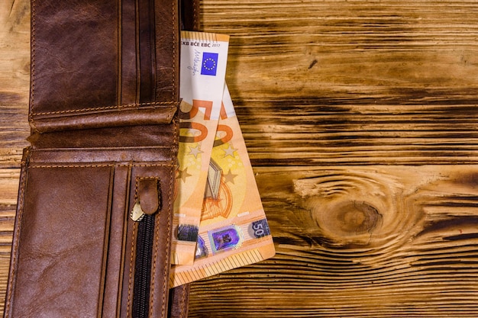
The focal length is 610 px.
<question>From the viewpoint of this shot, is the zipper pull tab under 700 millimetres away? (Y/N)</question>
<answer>Y</answer>
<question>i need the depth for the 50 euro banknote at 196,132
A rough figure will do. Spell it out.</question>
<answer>three hundred eighty-one millimetres</answer>
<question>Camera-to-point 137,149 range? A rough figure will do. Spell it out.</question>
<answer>three hundred forty-six millimetres</answer>
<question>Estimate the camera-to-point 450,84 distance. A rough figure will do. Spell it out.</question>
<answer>three hundred eighty-seven millimetres</answer>
